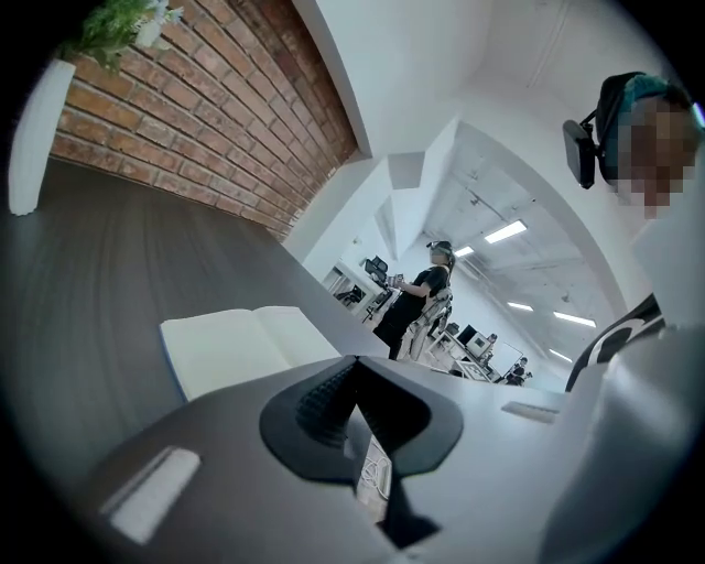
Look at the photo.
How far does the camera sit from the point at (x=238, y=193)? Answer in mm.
528 mm.
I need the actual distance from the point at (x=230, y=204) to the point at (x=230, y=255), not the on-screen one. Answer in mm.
337 mm.
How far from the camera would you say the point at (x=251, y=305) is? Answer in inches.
11.5 in.
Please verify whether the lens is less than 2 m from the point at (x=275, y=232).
Yes.
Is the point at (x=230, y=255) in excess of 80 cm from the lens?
No.
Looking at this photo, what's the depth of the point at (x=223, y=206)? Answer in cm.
51.0 cm.
